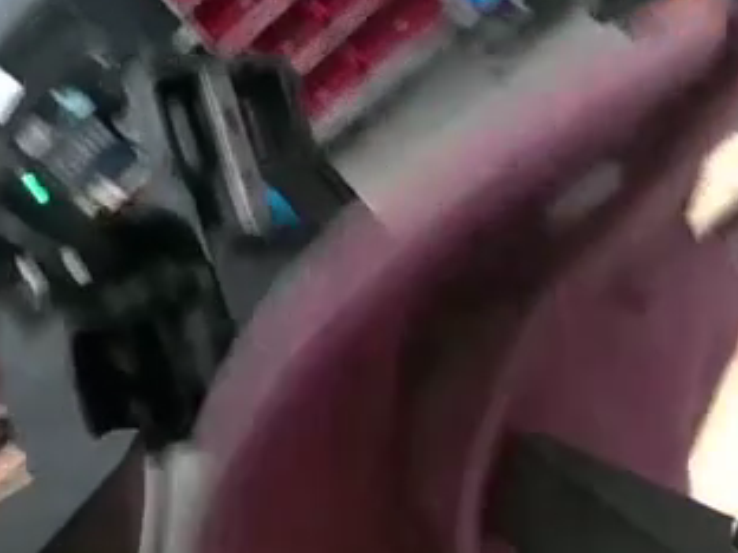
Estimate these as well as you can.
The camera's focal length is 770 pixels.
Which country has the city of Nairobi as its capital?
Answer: Nairobi is the capital of Kenya.
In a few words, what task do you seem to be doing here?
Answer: Unclear; the view is too blurred
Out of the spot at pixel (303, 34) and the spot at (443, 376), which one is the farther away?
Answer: spot at pixel (303, 34)
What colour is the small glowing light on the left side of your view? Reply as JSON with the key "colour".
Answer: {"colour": "green"}
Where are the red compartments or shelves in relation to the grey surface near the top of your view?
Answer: The red compartments are next to the grey surface, to its left.
